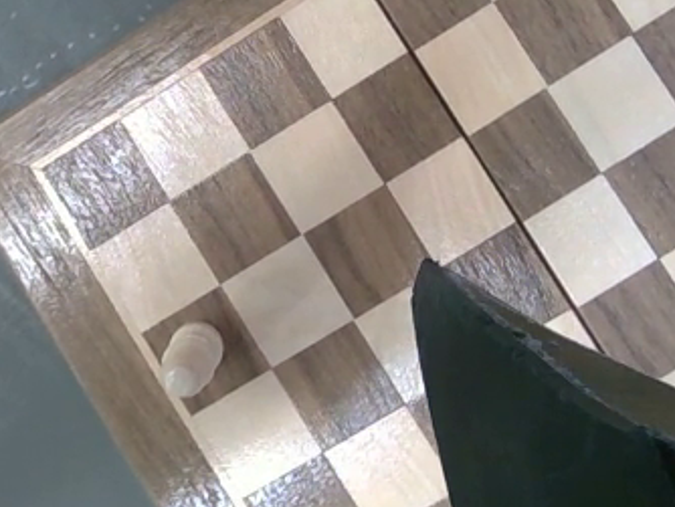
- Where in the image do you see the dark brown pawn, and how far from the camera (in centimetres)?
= no dark brown pawn in this image
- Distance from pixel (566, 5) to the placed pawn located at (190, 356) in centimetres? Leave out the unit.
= 15.3
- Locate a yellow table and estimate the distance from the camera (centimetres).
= no yellow table visible
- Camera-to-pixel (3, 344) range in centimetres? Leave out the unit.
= 27.1
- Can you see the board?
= yep
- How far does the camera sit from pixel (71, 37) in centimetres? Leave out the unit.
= 26.2
